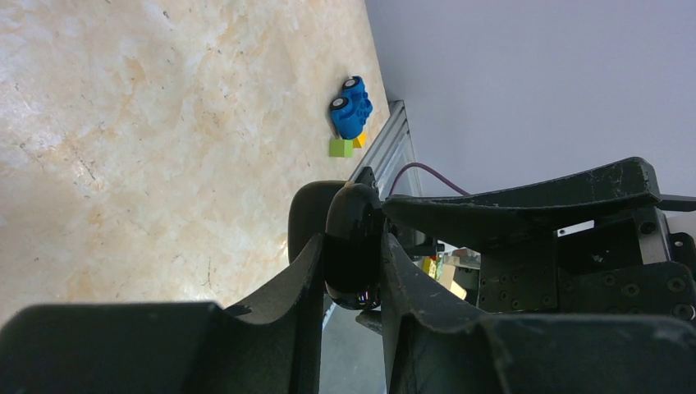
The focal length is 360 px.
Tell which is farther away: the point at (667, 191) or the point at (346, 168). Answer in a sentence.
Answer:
In this photo, of the point at (667, 191) and the point at (346, 168), the more distant one is the point at (667, 191).
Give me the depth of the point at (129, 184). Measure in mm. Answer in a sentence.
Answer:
Looking through the camera, the point at (129, 184) is about 270 mm away.
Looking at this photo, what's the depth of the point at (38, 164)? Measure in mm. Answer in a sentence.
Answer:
The picture puts the point at (38, 164) at a depth of 220 mm.
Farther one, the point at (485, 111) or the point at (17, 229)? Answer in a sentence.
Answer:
Ranking the point at (485, 111) and the point at (17, 229) by depth, the farther comes out as the point at (485, 111).
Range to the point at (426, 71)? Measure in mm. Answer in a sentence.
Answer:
Relative to the camera, the point at (426, 71) sits at a depth of 692 mm.
